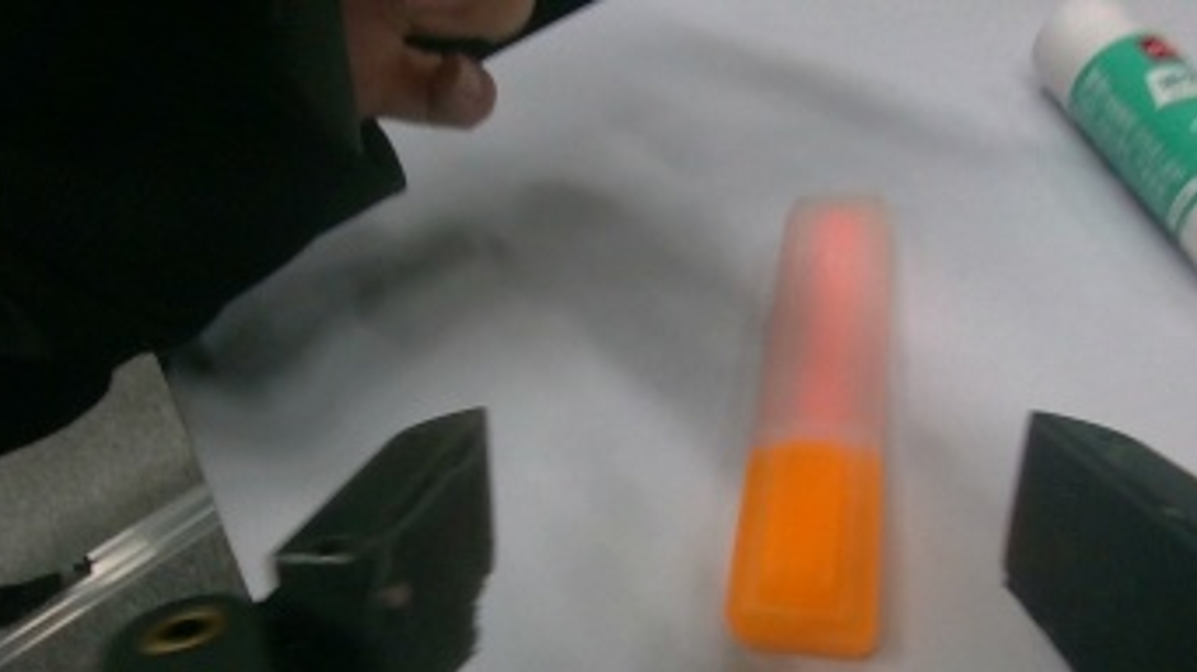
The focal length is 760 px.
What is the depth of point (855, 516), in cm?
13.8
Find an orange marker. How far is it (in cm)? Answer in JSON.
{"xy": [806, 554], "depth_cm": 13.4}
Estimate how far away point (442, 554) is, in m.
0.079
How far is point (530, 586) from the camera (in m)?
0.160
